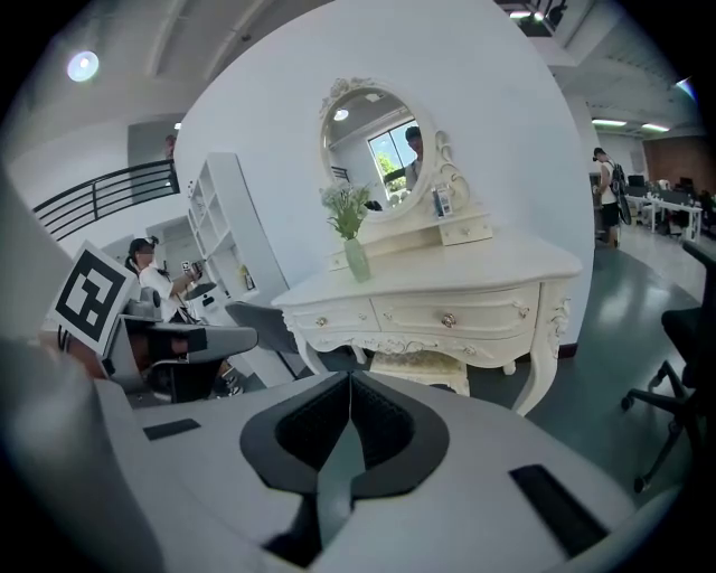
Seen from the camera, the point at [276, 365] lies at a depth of 1.179 m.
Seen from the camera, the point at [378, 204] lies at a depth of 0.743 m.
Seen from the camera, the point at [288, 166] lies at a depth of 0.876 m.
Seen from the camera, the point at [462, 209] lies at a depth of 0.553 m.
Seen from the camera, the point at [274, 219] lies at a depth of 1.121 m.
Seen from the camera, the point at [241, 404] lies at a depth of 0.057 m.
